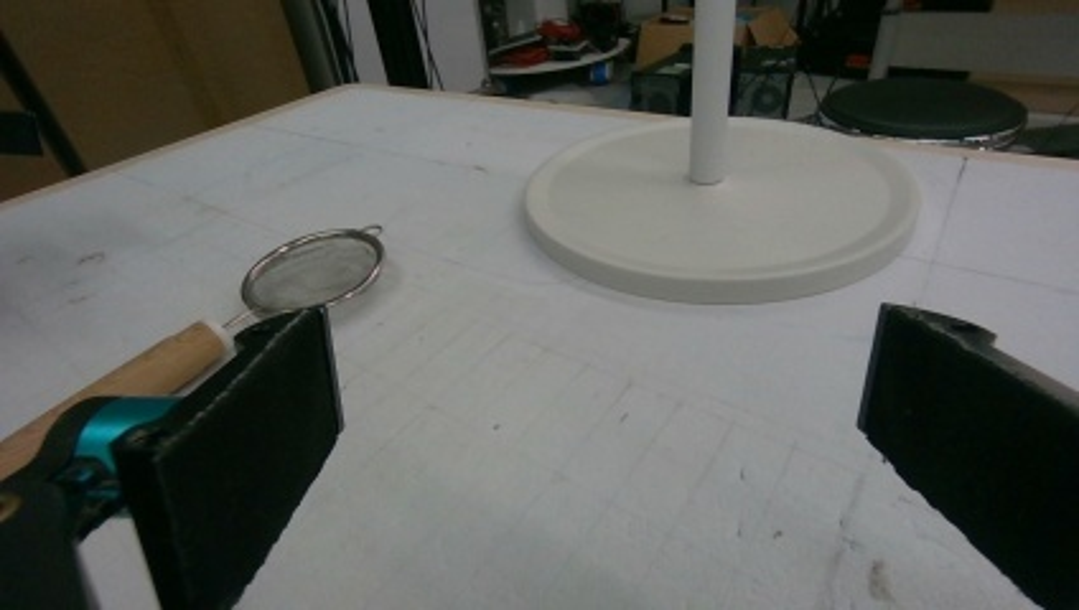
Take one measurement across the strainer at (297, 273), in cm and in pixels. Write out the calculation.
Real span ~ 7.3 cm
Endpoints: (239, 289), (382, 252)
Span in pixels = sqrt((382 - 239)**2 + (289 - 252)**2) = 148 px
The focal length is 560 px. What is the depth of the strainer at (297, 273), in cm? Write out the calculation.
Distance from the camera = focal length * real span / span in pixels = 560 * 7.3 / 148 = 27.6 cm
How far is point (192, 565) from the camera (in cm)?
5.5
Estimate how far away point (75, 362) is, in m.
0.256
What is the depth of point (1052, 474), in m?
0.061
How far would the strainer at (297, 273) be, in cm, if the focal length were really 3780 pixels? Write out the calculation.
Distance from the camera = focal length * real span / span in pixels = 3780 * 7.3 / 148 = 186.4 cm
